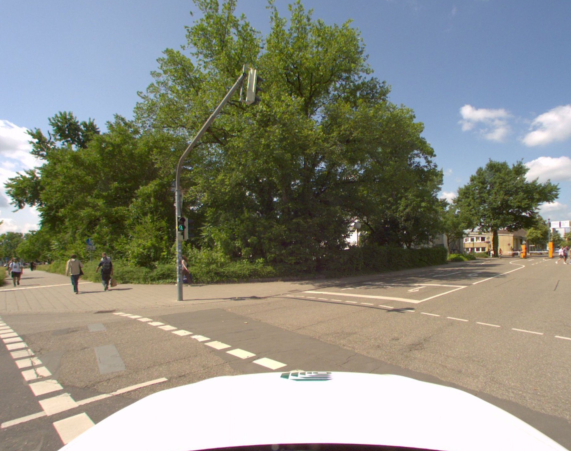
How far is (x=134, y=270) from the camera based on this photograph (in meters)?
18.2

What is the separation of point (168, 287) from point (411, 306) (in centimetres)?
1193

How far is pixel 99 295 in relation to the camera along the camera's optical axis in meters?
13.5

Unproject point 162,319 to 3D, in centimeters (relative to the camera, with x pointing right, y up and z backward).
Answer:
(-305, -234, -783)

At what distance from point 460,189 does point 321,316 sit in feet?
225

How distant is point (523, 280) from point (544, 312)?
29.7ft

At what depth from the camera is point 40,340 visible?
6.01m

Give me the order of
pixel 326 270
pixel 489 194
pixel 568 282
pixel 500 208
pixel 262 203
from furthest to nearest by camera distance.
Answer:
pixel 500 208
pixel 489 194
pixel 262 203
pixel 326 270
pixel 568 282

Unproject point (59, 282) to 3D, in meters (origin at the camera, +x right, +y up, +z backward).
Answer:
(-15.30, -3.85, -21.86)

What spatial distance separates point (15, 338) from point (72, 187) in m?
21.0

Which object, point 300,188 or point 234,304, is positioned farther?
point 300,188

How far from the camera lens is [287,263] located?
1890 centimetres

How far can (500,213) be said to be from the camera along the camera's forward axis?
58.0 meters

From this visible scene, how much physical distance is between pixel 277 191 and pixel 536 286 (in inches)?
643

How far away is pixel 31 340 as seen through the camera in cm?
607

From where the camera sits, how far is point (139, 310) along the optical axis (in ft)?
33.0

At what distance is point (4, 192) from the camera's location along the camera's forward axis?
37.3 meters

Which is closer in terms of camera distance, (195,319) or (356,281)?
(195,319)

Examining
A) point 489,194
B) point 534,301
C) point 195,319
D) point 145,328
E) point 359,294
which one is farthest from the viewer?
point 489,194

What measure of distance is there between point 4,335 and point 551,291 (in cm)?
1626

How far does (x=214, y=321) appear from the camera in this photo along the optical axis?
7536 millimetres

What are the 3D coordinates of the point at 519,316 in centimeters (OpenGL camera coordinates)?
(566, -215, -709)

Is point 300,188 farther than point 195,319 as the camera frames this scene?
Yes
